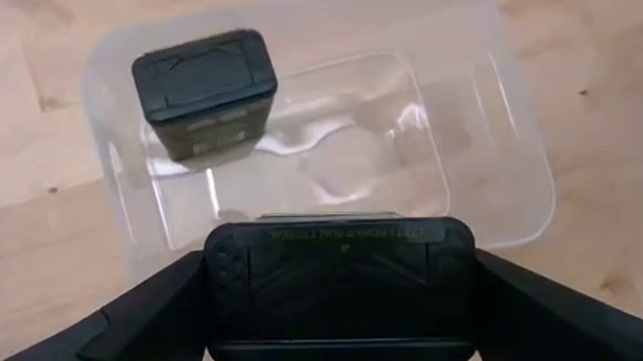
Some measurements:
Compare the depth of pixel x=568, y=339 and pixel x=577, y=288. Which is farther? Answer in a sentence.
Pixel x=577, y=288 is more distant.
What's the camera's distance to pixel x=633, y=188? Roughly is fine. Tell me briefly.
Somewhere near 33 centimetres.
What's the camera's distance to pixel x=427, y=23? Roughly is fine. Tell me briefly.
31 centimetres.
Is pixel x=449, y=33 further away from the camera than pixel x=251, y=334? Return a boolean.
True
